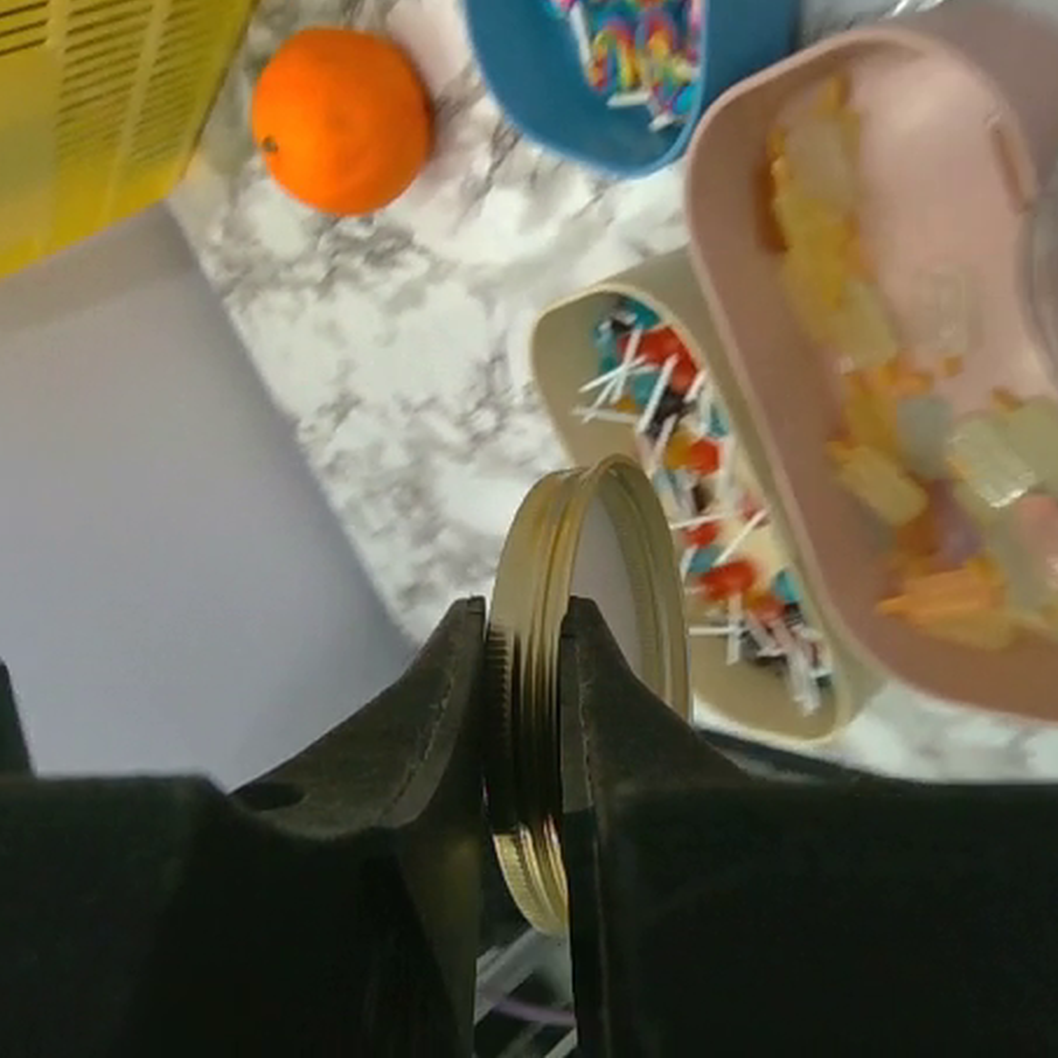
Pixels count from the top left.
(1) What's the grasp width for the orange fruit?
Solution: 0.075 m.
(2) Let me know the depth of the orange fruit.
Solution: 0.367 m.
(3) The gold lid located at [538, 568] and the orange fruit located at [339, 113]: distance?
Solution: 0.294 m.
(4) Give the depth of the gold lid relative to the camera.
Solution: 0.141 m.
